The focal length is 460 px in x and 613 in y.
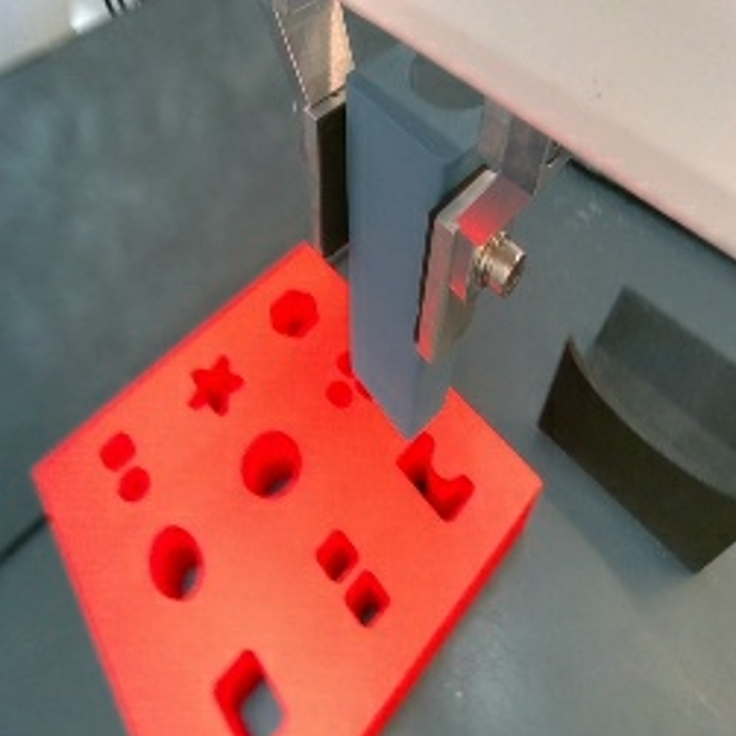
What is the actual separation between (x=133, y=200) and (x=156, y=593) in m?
0.224

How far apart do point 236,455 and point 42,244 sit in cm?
18.8

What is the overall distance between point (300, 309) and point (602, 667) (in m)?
0.270

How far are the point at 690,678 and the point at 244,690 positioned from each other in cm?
25.7

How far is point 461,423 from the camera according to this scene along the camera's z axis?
29.3 centimetres

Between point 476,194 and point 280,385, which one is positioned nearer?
point 476,194

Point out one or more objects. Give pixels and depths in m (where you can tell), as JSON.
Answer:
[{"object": "board", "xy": [197, 482], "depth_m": 0.283}, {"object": "dark block", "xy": [652, 435]}]

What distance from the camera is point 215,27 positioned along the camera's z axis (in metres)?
0.373

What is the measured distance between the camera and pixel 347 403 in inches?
12.52

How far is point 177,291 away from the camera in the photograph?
36.4 centimetres

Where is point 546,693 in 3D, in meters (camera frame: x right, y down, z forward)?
(0.104, 0.142, 0.265)

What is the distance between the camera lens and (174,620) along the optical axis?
24.5 cm

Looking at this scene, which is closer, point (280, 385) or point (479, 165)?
point (479, 165)

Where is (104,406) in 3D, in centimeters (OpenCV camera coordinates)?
(-20.1, 2.2, 34.2)

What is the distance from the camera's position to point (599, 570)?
29.6 centimetres

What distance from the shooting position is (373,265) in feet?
0.510

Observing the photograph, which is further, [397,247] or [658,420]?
[658,420]

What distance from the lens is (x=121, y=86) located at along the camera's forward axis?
34.3 centimetres
